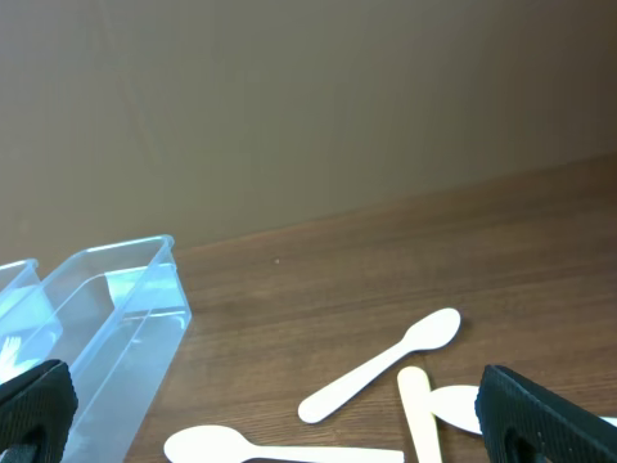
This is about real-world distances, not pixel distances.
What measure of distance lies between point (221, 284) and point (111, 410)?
217 mm

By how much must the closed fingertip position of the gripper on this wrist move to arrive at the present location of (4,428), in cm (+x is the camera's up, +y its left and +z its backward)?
(0.0, 4.4, 2.7)

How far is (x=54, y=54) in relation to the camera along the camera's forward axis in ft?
1.72

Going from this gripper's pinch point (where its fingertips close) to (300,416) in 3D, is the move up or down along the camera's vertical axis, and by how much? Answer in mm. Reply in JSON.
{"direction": "down", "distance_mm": 106}

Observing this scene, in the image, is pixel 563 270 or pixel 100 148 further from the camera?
pixel 100 148

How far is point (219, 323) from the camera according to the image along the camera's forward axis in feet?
1.47

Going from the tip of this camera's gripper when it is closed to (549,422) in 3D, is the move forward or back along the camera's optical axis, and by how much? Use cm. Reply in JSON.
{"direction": "back", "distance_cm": 2.0}

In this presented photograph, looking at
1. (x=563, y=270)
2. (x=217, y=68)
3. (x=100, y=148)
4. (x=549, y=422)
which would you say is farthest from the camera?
(x=100, y=148)

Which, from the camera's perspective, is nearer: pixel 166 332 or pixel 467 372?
pixel 467 372

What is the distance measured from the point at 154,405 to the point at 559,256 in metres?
0.41

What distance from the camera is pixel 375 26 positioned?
53.1 cm

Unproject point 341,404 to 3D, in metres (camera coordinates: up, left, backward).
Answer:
(-0.129, -0.024, -0.315)

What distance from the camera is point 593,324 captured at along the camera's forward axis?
1.120ft

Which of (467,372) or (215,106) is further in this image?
(215,106)

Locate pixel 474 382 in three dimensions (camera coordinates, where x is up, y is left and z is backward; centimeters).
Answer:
(-11.1, -12.1, -31.6)

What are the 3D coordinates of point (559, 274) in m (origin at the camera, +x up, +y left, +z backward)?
(-0.040, -0.232, -0.404)

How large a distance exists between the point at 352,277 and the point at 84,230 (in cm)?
43.8

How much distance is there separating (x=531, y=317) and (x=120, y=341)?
1.143ft

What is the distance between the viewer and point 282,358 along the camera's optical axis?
0.38 m

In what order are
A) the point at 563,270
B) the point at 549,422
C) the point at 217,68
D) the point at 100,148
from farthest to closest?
the point at 100,148 > the point at 217,68 > the point at 563,270 > the point at 549,422

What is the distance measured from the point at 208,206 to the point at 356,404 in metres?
0.40

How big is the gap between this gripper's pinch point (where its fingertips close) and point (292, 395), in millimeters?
261

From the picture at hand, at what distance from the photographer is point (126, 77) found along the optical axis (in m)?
0.54

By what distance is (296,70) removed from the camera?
548mm

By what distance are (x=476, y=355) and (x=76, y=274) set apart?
405 millimetres

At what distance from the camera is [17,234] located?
0.63 metres

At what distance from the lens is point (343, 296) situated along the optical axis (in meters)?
0.45
